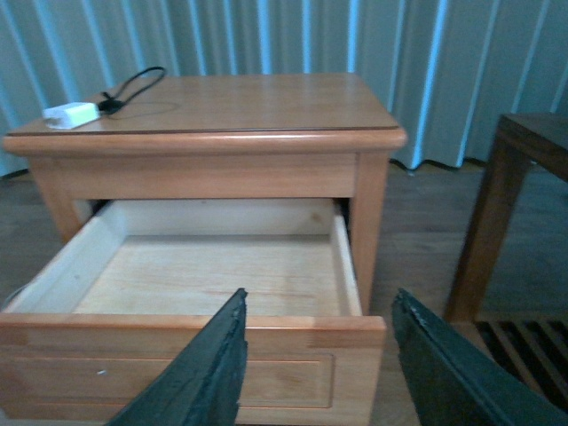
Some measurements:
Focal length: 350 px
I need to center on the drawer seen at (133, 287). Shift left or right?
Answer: Left.
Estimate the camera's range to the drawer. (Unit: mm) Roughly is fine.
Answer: Approximately 472 millimeters.
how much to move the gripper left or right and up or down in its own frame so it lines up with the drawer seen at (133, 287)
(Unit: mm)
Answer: Left: 212 millimeters, down: 249 millimeters.
